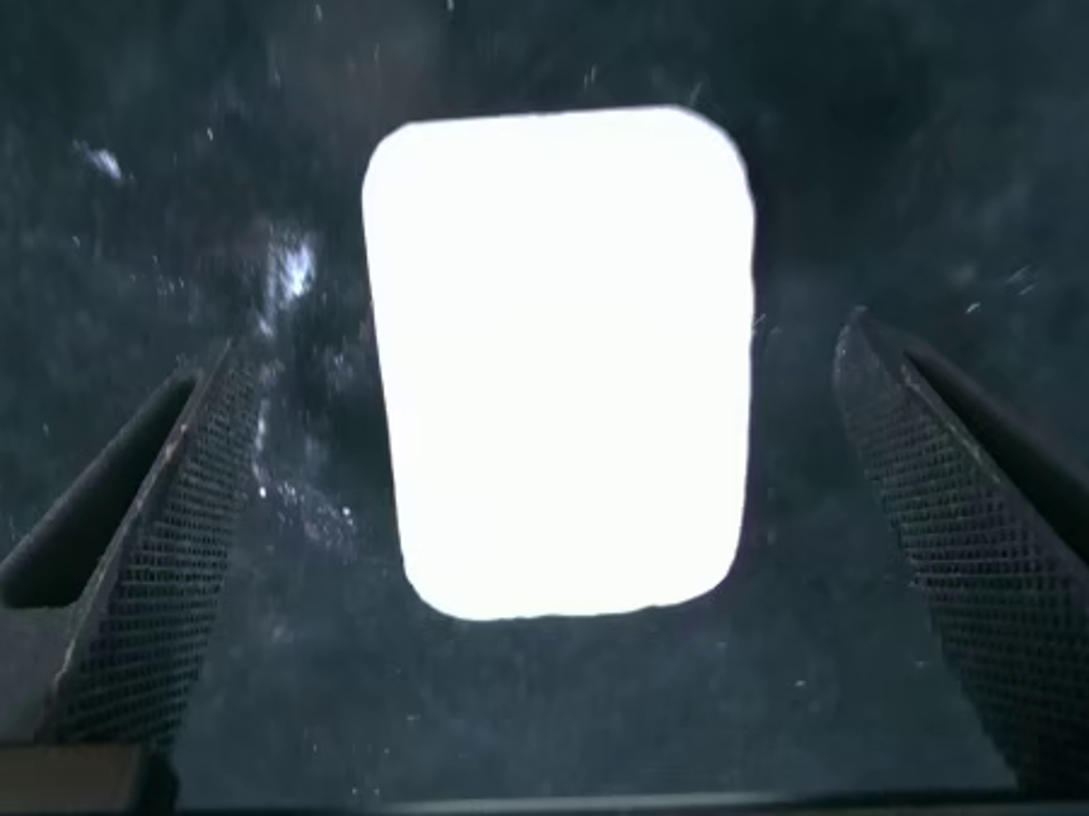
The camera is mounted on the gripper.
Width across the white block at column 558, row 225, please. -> Approx. 5.7 cm
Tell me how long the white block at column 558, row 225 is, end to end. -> Approx. 8.4 cm
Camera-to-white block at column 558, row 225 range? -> Approx. 11.5 cm
